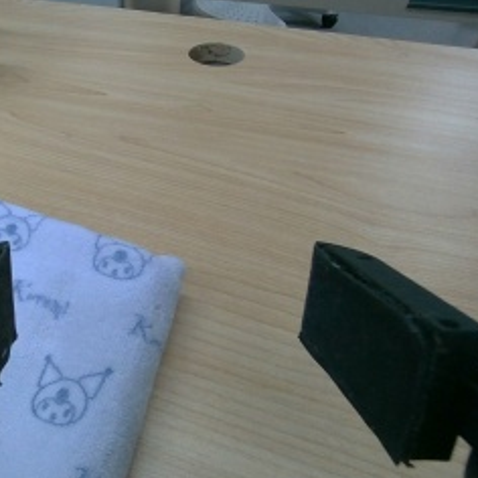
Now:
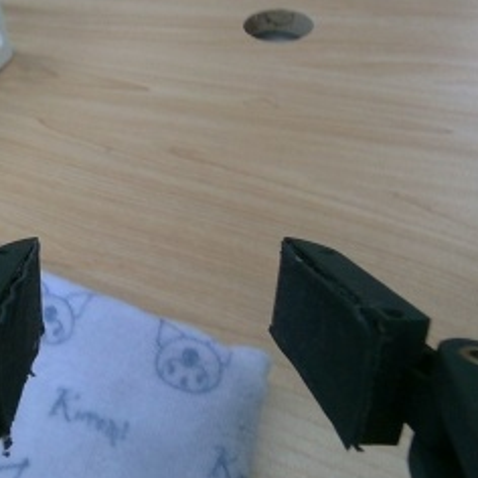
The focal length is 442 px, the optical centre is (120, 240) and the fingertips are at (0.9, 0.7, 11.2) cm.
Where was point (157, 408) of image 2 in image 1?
[92, 290]
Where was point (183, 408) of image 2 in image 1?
[112, 289]
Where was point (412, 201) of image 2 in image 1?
[309, 177]
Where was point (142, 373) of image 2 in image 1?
[82, 268]
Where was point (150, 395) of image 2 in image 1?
[87, 282]
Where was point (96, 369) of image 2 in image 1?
[45, 266]
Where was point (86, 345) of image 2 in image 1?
[38, 250]
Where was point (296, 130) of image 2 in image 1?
[224, 127]
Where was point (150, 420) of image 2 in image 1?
[86, 298]
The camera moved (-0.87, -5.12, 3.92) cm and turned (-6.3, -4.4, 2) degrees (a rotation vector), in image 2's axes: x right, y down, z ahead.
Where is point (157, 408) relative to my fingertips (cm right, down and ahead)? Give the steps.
Match in image 1: (92, 290)
Lens distortion: small
Without the rotation = (92, 290) rotated by (6.3, 4.4, -2) degrees = (127, 241)
Disparity in y = 241 - 408 = -167 px
Pixels from centre = 241 - 240 = 1 px
Depth = (focal length · move down - pixels from centre · move ahead) / disparity = (442 · (-5.12) - 1 · 3.92) / (-167) = (-2263.04 - 3.92) / (-167) = -2266.96 / (-167) = 13.6 cm
Right of the camera = (x - centre x) · depth / focal length = (157 - 120) · 13.6 / 442 = 1.1 cm
Down from the camera = (y - centre y) · depth / focal length = (408 - 240) · 13.6 / 442 = 5.2 cm
Offset = (right, down, depth) - fingertips = (1.1, 5.2, 13.6) - (0.9, 0.7, 11.2) = (0.2, 4.5, 2.4) cm
Between the fingers? no
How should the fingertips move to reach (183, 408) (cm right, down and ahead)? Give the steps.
Match in image 1: (112, 289)
Lens distortion: small
Without the rotation = (112, 289) rotated by (6.3, 4.4, -2) degrees = (147, 240)
Disparity in y = 240 - 408 = -168 px
Pixels from centre = 240 - 240 = 0 px
Depth = (focal length · move down - pixels from centre · move ahead) / disparity = (442 · (-5.12) - 0 · 3.92) / (-168) = (-2263.04 - 0) / (-168) = -2263.04 / (-168) = 13.5 cm
Right of the camera = (x - centre x) · depth / focal length = (183 - 120) · 13.5 / 442 = 1.9 cm
Down from the camera = (y - centre y) · depth / focal length = (408 - 240) · 13.5 / 442 = 5.1 cm
Offset = (right, down, depth) - fingertips = (1.9, 5.1, 13.5) - (0.9, 0.7, 11.2) = (1.0, 4.4, 2.3) cm
Between the fingers? no
